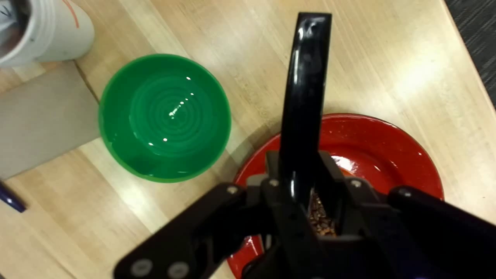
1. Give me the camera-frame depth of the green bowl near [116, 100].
27.0 cm.
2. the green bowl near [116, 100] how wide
11.9 cm.
